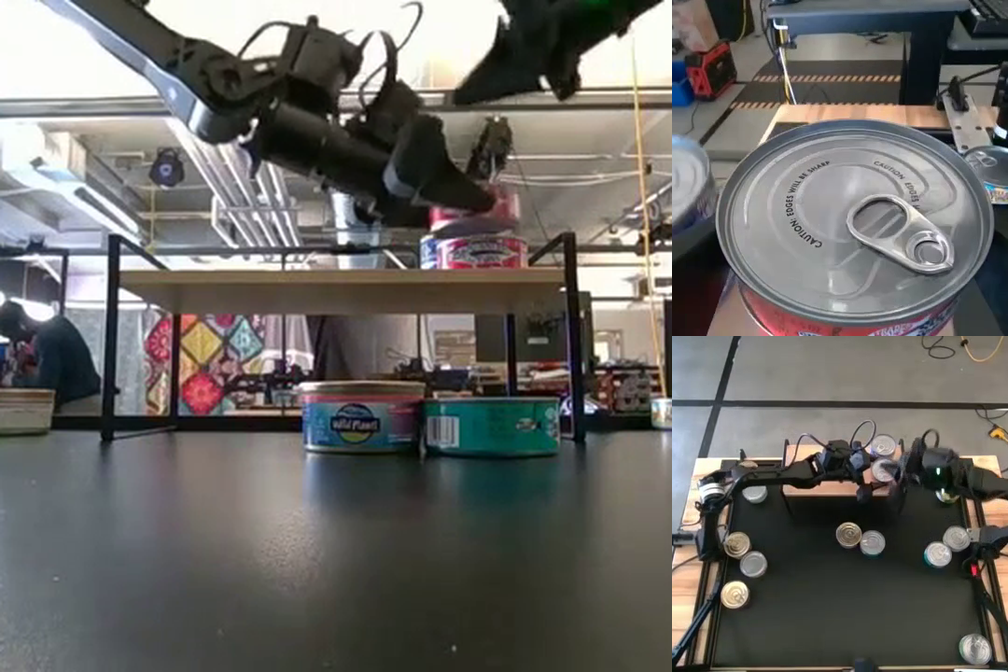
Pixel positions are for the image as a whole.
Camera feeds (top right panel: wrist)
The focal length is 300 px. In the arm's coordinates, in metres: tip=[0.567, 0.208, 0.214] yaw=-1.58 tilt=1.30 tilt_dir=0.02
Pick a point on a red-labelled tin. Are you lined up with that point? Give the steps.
Red-labelled tin: at (853, 224)
Going straight down, the gripper lands at: (849, 223)
Gap right in the image ≈ 0.001 m
Gap up in the image ≈ -0.015 m
Image right, in the arm's axes = (cos(yaw), sin(yaw)) = (cos(-1.58), sin(-1.58)) = (-0.009, -1.000)
Image up, in the arm's axes = (-sin(yaw), cos(yaw)) = (1.000, -0.009)
Move = gap right × image right + gap up × image up = 0.001 × (-0.009, -1.000) + (-0.015) × (1.000, -0.009) = (-0.015, -0.001) m
New position = tip + move = (0.567, 0.208) + (-0.015, -0.001) = (0.552, 0.207) m
Distance to move = √((-0.015)² + (-0.001)²) = 0.015 m
Lined up (within 0.02 m)? 0.015 < 0.02, so yes
